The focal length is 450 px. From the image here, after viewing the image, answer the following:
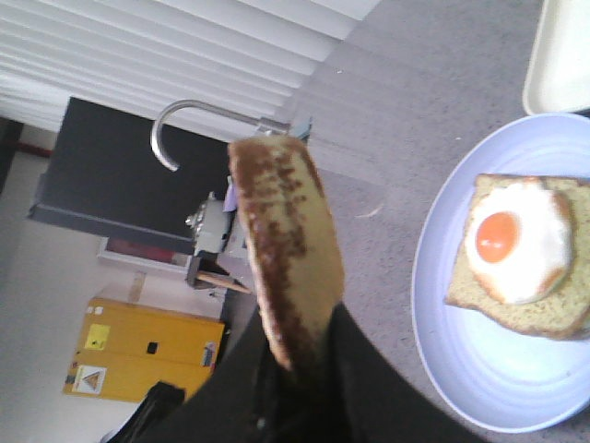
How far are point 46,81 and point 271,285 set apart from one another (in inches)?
84.92

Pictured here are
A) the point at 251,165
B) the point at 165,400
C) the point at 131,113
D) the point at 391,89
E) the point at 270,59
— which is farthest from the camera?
the point at 131,113

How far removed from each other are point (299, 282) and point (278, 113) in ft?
4.961

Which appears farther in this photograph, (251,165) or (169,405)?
(169,405)

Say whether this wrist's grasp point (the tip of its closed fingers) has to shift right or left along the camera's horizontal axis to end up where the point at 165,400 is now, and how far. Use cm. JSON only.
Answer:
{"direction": "left", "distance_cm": 11.0}

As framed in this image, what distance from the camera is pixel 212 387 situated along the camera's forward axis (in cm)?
7.6

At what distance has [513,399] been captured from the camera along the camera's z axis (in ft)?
1.051

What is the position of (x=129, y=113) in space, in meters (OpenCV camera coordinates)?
(-0.748, -0.445, 2.100)

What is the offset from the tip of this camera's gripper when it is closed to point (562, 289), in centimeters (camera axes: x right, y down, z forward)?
(16.4, 1.7, 16.6)

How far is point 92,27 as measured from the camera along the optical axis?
4.202ft

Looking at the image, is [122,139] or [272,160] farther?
[122,139]

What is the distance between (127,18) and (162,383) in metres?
1.060

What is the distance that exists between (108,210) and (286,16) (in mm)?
1486

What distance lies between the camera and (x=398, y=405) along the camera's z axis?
0.069 meters

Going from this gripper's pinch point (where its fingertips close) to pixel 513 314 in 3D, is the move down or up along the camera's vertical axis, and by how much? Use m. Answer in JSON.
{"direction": "down", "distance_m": 0.039}

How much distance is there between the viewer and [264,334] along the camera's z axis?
9.3 centimetres

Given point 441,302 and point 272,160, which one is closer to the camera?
point 272,160

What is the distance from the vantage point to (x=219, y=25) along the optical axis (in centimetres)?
110.8

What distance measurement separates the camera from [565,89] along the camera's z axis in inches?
13.99

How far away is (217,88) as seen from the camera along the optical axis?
153.0 centimetres

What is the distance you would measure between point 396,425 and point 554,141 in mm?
333

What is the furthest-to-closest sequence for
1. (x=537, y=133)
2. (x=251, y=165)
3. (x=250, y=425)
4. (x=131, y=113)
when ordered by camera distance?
(x=131, y=113), (x=537, y=133), (x=251, y=165), (x=250, y=425)

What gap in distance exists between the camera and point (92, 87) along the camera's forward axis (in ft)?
5.990

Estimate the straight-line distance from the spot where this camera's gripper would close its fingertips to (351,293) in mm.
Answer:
530

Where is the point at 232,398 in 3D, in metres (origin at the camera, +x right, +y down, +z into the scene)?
(-0.009, 0.030, 0.072)

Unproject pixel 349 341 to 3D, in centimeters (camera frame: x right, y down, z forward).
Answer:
(1.1, 2.6, 9.0)

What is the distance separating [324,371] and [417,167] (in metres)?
0.488
